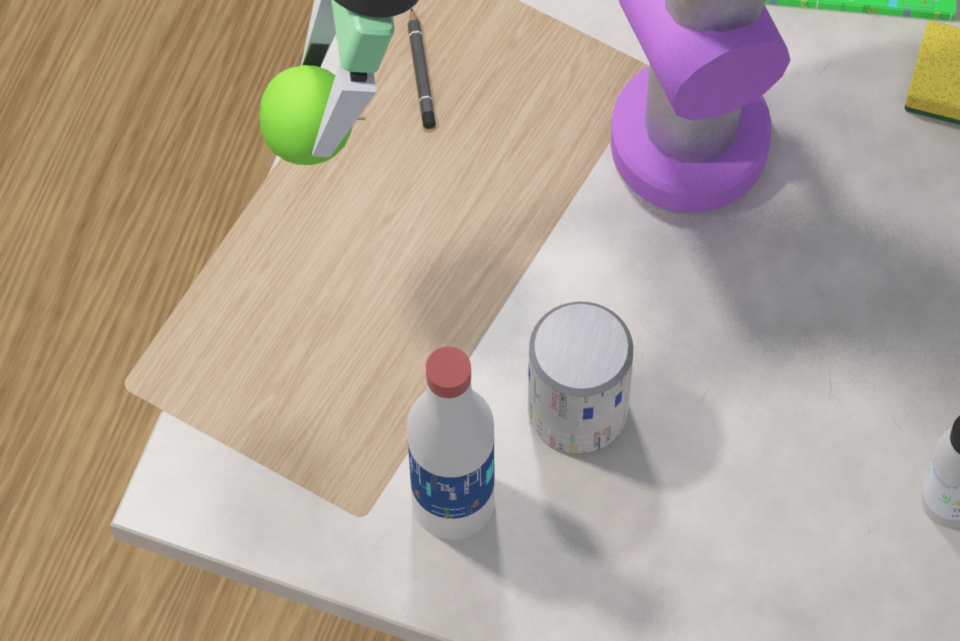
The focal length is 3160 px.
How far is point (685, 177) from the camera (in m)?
2.372
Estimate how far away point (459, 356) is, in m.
2.093
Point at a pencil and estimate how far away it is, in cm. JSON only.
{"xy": [421, 71], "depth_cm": 244.3}
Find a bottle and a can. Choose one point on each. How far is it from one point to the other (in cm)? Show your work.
Bottle: pixel (451, 449), depth ≈ 215.0 cm
Can: pixel (580, 377), depth ≈ 221.9 cm
Gap in the image plane ≈ 10.2 cm
Depth gap = 221.9 − 215.0 = 6.9 cm
Straight-line distance = √(gap in the image plane² + depth gap²) = √(10.2² + 6.9²) = 12.3 cm
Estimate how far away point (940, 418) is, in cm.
232.4
